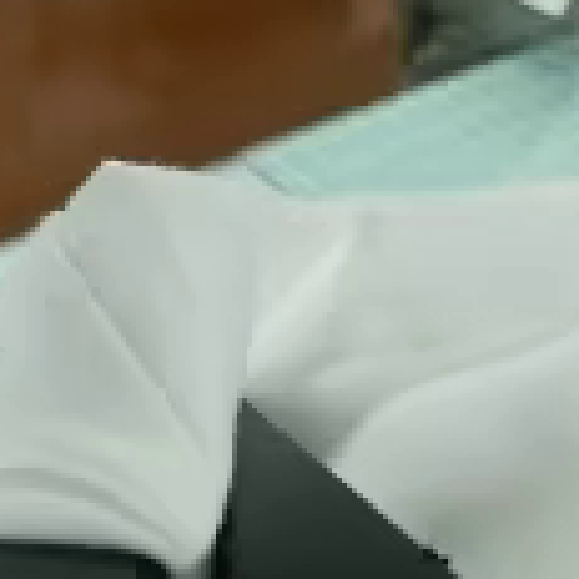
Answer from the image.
The range from the camera to the spot at pixel (445,183) is 1.26 meters.
The scene depth at the spot at pixel (390,123) is 1.32 meters.
Between the spot at pixel (380,163) and the spot at pixel (531,73), the lens is nearest to the spot at pixel (380,163).
A string stretched from the spot at pixel (531,73) to the spot at pixel (380,118) would measure 0.26 meters.
In camera coordinates, the spot at pixel (465,148) has a depth of 1.32 meters.
The depth of the spot at pixel (380,118) is 1.32 meters.
The direct distance between the spot at pixel (390,123) and the spot at pixel (380,163) works out to 0.08 meters.
